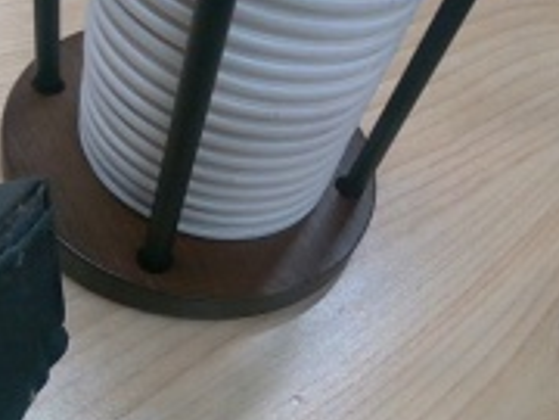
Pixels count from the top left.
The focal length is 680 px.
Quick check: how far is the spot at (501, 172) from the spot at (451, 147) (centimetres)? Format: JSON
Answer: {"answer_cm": 1.9}
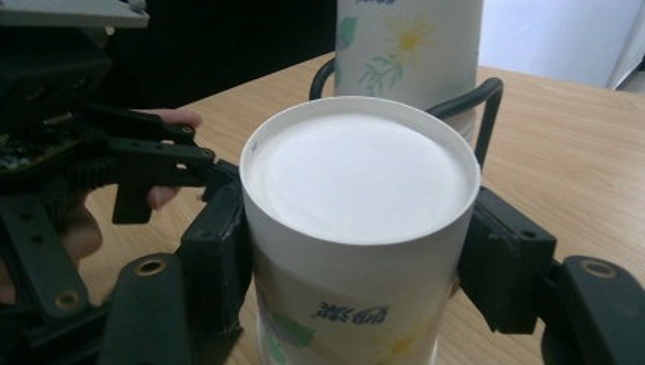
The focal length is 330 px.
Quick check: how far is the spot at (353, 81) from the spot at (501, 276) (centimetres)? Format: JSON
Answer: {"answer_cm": 9.6}
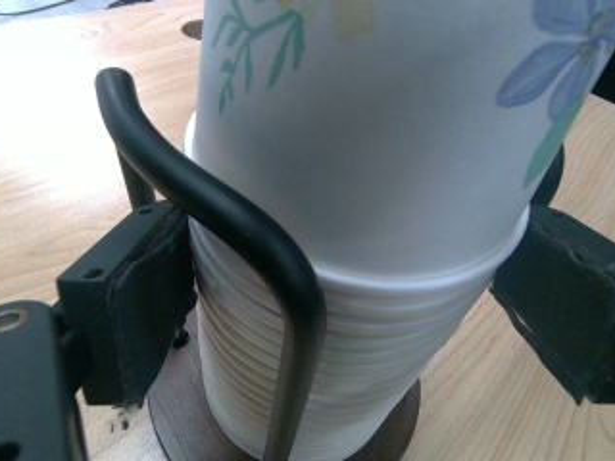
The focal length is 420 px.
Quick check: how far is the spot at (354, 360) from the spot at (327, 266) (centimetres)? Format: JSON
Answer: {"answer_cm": 2.5}
